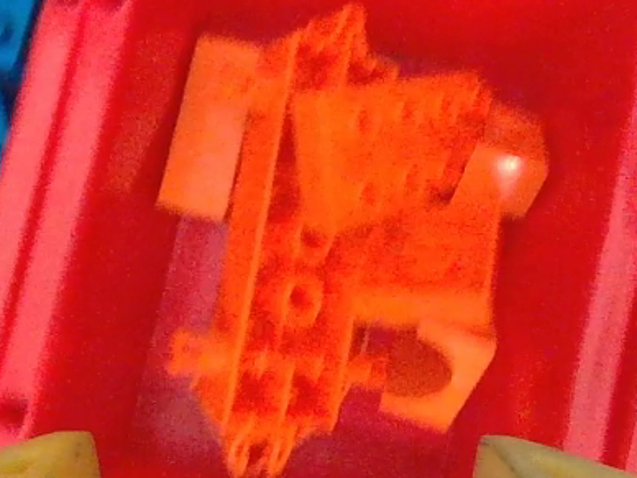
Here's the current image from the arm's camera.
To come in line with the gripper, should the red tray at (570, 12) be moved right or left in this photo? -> left
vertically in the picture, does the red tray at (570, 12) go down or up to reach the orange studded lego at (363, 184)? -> down
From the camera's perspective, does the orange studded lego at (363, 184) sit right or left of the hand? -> right
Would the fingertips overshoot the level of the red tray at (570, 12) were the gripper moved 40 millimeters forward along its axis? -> no
